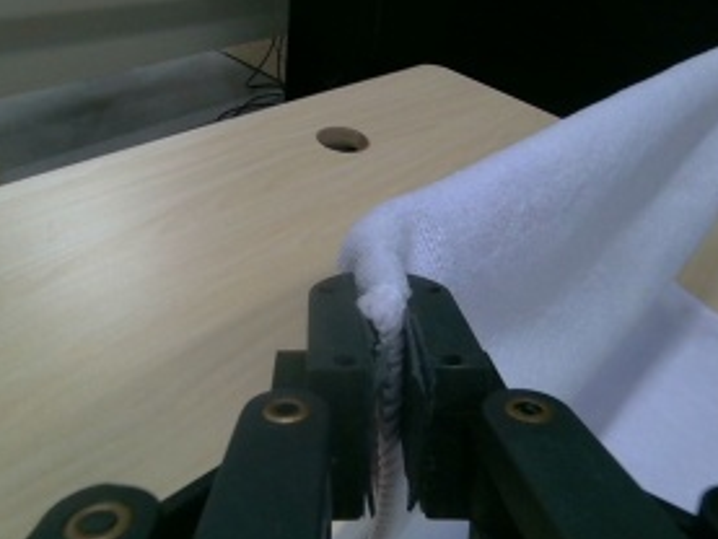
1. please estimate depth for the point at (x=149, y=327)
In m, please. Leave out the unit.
0.31
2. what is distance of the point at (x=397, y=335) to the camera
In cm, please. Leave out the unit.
9
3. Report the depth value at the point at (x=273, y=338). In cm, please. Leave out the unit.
32
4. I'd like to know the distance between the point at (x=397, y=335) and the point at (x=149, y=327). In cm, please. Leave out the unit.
25
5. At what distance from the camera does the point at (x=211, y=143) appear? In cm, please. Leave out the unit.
48
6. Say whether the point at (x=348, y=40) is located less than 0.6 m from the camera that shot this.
No
